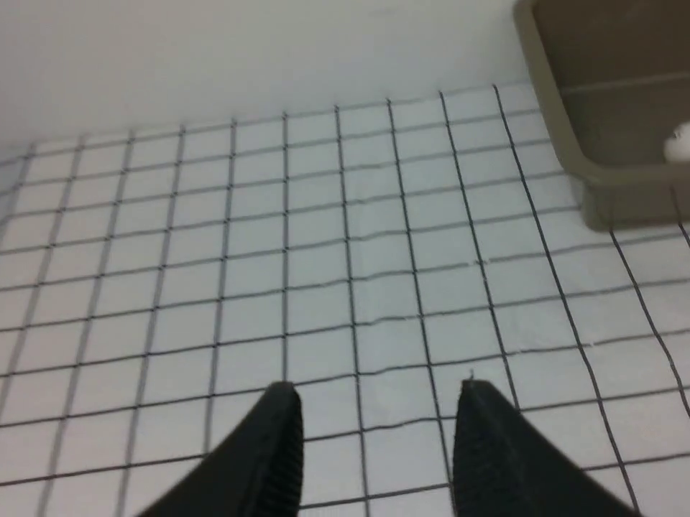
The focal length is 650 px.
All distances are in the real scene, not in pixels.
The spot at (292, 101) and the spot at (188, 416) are 30.6 centimetres apart.
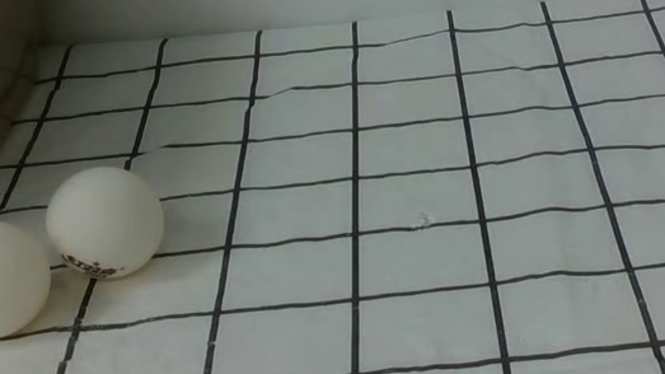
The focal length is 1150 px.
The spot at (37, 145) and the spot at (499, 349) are 25.1 centimetres apart.
